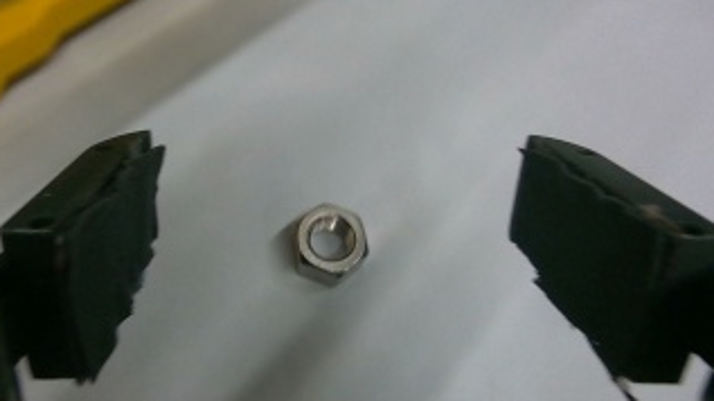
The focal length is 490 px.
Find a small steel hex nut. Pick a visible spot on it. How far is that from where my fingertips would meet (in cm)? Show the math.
Where the fingertips would meet: pixel (332, 179), depth: about 11.4 cm
Small steel hex nut: pixel (327, 219), depth: about 15.1 cm
Forward = object depth - fingertip depth = 15.1 - 11.4 = 3.7 cm
Right of the fingertips: about 0.2 cm
Down from the fingertips: about 1.5 cm
Distance = sqrt(forward^2 + right^2 + down^2) = sqrt(3.7^2 + 0.2^2 + 1.5^2) = 4.0 cm
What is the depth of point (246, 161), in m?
0.170
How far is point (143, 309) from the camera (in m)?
0.142
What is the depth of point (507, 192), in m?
0.173
